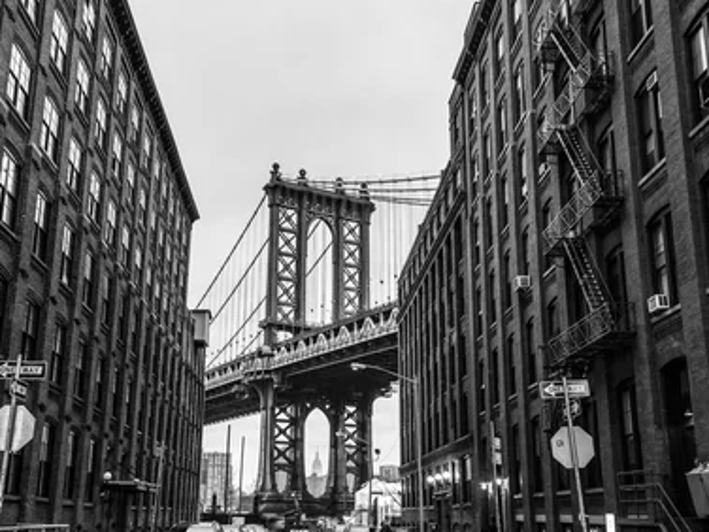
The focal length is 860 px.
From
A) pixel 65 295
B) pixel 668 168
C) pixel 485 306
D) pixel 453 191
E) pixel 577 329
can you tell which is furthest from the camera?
pixel 453 191

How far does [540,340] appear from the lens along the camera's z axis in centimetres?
3023

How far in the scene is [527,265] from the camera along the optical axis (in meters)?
33.6

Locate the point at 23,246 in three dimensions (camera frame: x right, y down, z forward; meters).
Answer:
(-10.36, -0.62, 26.44)

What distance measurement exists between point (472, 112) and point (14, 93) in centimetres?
2513

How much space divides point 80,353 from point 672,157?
2376cm

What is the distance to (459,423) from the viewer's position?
44.8 meters

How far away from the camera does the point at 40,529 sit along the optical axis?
27.8 metres

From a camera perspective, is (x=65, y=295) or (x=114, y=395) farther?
(x=114, y=395)

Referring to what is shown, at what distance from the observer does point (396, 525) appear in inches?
2498

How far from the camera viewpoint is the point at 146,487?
40105 millimetres

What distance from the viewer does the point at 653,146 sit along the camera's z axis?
22.8 metres

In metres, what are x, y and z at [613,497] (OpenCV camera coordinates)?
(6.93, 6.19, 22.99)

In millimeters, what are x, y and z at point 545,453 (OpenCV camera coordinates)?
(6706, 6593, 30087)

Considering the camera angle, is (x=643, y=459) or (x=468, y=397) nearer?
(x=643, y=459)

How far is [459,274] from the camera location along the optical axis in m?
46.0

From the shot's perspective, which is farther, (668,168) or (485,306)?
(485,306)

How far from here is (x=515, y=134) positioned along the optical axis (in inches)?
1395

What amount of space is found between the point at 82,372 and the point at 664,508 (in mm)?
23906

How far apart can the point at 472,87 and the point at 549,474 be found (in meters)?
22.9

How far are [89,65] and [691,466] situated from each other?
27.7m

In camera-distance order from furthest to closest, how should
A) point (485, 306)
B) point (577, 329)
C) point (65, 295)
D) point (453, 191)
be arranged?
point (453, 191), point (485, 306), point (65, 295), point (577, 329)

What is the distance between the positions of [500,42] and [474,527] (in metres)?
22.3
